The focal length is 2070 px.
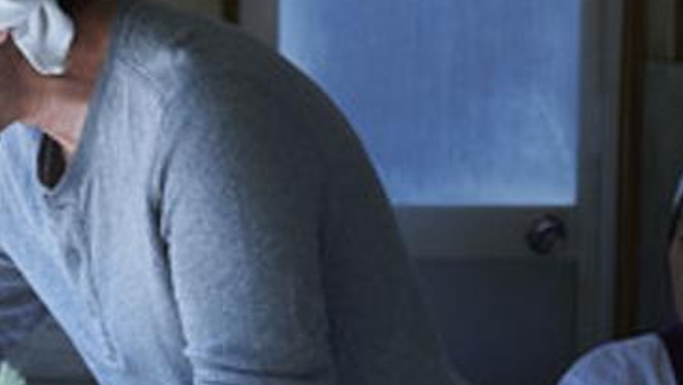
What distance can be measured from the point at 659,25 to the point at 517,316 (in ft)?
2.03

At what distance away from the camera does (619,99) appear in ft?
13.1

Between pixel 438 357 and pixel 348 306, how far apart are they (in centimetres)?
14

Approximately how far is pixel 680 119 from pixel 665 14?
8.1 inches

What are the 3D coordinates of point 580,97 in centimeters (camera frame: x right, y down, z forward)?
(46, -18, 401)

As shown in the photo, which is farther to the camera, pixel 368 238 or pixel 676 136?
pixel 676 136

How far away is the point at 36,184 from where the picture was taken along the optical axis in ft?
5.87

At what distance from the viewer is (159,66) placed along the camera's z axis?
164 centimetres

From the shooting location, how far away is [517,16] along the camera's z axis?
3.99m

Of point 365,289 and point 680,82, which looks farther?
point 680,82

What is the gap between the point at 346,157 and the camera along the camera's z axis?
5.56 ft

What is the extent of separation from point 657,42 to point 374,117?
56cm

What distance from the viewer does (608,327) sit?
4063 millimetres

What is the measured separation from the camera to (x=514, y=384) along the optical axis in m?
4.09

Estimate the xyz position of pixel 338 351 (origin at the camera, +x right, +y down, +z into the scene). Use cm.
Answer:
(0, 13, 172)

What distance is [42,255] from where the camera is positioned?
1833mm

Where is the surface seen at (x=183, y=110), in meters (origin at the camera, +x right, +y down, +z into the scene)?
(-0.12, -0.06, 1.61)

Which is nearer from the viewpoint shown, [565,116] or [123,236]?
[123,236]

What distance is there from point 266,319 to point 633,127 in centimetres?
254

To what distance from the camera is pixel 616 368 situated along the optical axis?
8.74 feet

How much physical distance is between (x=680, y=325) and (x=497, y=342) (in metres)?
1.34
